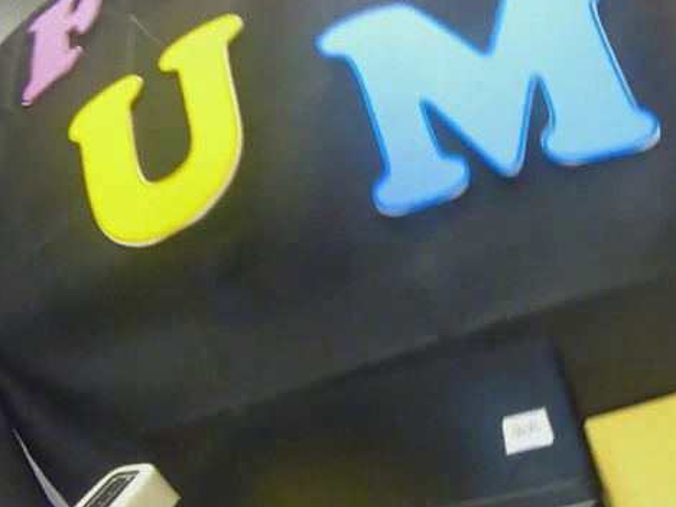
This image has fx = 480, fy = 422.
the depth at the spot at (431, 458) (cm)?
26.1 cm or so.
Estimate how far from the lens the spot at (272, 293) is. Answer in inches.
About 21.2 in from the camera.
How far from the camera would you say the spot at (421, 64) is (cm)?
The camera is 47.5 cm from the spot at (421, 64).
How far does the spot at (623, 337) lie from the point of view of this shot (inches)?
17.2 in.
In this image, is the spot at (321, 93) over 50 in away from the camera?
No.
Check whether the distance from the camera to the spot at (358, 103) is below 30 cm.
No.
